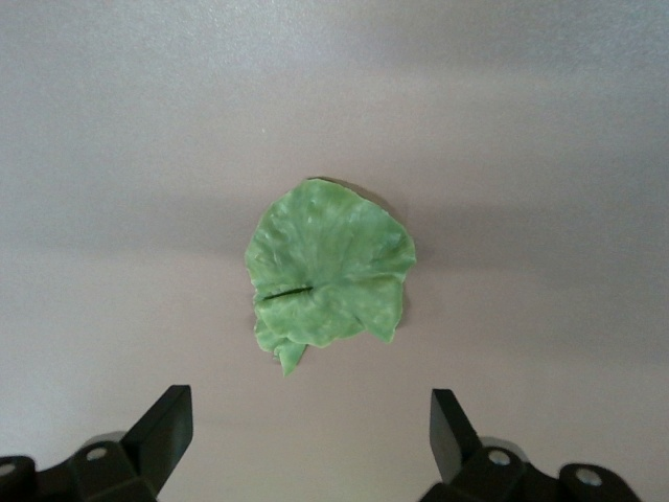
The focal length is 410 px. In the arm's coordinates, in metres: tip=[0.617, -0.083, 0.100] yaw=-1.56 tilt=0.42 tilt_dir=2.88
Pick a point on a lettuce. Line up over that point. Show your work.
Lettuce: at (329, 274)
Going straight down, the gripper lands at: (338, 285)
Gap right in the image ≈ -0.005 m
Gap up in the image ≈ 0.007 m
Image right, in the arm's axes = (cos(yaw), sin(yaw)) = (cos(-1.56), sin(-1.56)) = (0.011, -1.000)
Image up, in the arm's axes = (-sin(yaw), cos(yaw)) = (1.000, 0.011)
Move = gap right × image right + gap up × image up = -0.005 × (0.011, -1.000) + 0.007 × (1.000, 0.011) = (0.007, 0.005) m
New position = tip + move = (0.617, -0.083) + (0.007, 0.005) = (0.624, -0.078) m
Distance to move = √(0.007² + 0.005²) = 0.009 m
Lined up before the move (within 0.02 m)? 0.009 < 0.02, so yes
